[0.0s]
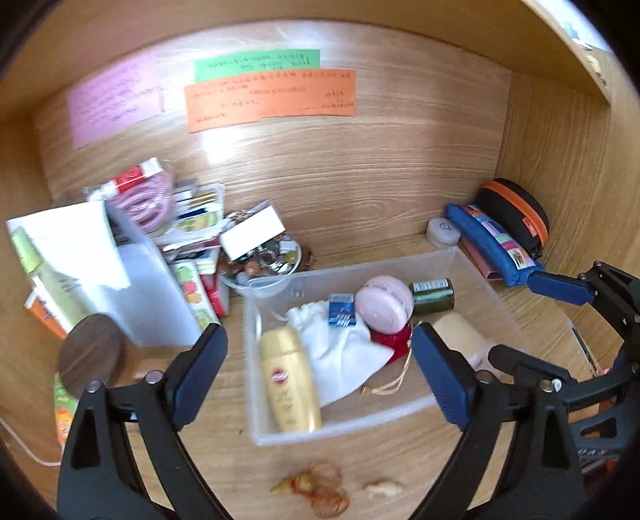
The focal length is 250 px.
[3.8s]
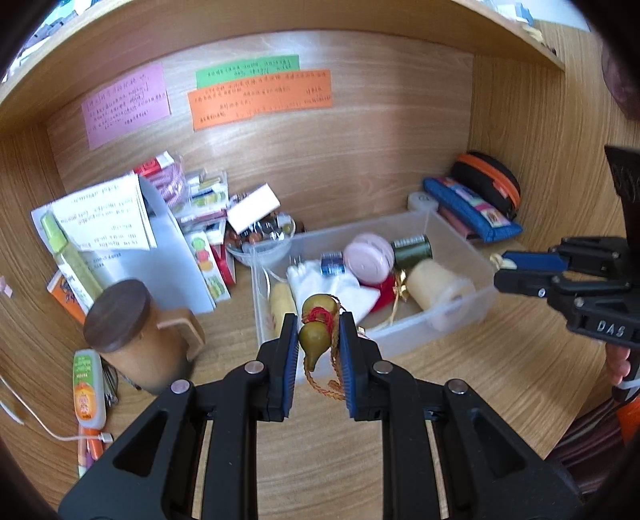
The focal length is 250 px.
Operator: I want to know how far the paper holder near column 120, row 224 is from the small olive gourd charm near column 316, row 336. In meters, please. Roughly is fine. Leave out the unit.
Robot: 0.20
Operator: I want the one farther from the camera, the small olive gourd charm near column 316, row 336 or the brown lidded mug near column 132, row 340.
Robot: brown lidded mug
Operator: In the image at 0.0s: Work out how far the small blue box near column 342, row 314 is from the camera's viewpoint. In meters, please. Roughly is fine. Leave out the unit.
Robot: 0.23
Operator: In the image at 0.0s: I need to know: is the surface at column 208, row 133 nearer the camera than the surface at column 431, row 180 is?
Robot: yep
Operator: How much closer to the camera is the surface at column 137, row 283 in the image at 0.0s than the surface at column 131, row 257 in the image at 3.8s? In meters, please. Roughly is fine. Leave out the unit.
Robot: 0.04
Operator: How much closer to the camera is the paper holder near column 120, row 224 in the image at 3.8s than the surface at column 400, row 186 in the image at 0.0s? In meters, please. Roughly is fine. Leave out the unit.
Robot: 0.19
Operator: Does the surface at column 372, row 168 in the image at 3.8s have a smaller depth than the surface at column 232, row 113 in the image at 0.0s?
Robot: nope
